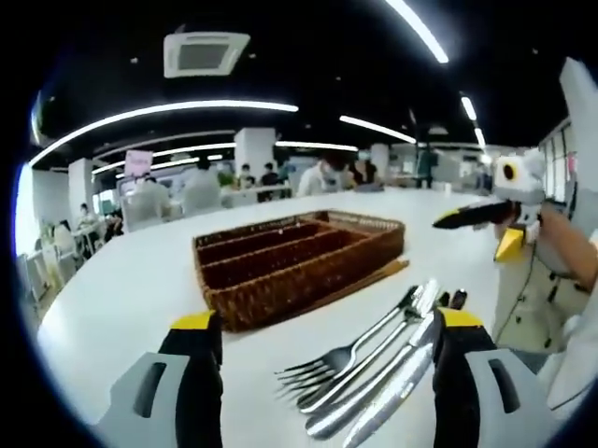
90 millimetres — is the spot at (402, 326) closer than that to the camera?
No
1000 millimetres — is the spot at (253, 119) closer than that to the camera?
No
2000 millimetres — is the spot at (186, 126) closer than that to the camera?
No
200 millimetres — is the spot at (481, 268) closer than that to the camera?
No
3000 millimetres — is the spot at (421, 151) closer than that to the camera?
Yes
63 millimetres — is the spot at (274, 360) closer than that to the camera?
No
